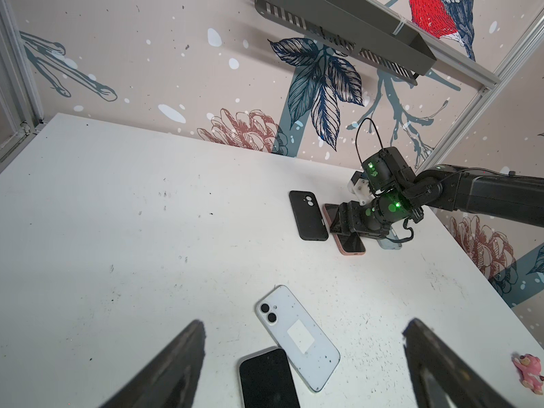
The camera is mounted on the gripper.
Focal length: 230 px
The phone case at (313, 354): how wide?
0.068 meters
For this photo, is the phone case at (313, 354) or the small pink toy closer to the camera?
The phone case
